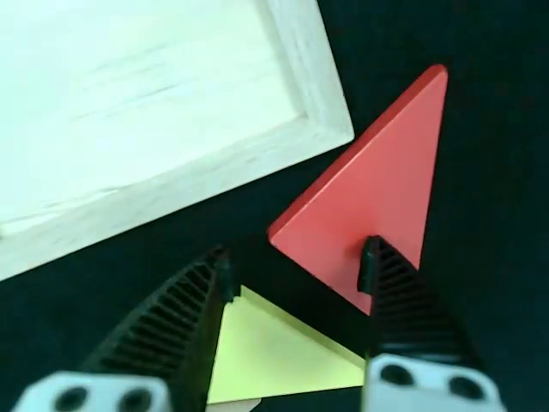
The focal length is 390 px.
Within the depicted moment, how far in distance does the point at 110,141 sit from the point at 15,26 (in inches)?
1.44

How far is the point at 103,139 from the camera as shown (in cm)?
11.4

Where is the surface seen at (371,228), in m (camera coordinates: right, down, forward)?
(0.034, 0.010, 0.132)

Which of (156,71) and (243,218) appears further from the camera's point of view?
(243,218)

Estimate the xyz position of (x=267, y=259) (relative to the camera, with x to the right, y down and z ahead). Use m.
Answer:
(-0.001, 0.021, 0.137)

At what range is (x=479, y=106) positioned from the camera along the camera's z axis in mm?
118

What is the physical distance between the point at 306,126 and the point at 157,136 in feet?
0.14

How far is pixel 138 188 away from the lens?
120 millimetres

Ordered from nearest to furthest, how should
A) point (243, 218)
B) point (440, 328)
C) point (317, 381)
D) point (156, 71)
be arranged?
1. point (440, 328)
2. point (156, 71)
3. point (243, 218)
4. point (317, 381)

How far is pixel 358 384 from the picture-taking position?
0.520 feet

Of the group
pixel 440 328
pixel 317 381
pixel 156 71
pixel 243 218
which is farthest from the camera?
pixel 317 381

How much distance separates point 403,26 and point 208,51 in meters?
0.05

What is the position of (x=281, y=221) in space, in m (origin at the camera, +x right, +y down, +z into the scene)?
(0.004, 0.007, 0.129)

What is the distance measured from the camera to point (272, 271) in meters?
0.14

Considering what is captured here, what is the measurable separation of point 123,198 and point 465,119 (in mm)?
108

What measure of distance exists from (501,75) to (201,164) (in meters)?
0.09

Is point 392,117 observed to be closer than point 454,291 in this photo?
Yes

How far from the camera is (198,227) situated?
0.13 metres

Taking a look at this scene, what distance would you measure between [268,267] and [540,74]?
10.4 centimetres

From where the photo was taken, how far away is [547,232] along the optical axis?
14.0 cm

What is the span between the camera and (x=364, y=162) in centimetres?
12.1

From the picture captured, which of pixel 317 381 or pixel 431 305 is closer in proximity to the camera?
pixel 431 305

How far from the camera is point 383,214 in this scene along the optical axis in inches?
5.11
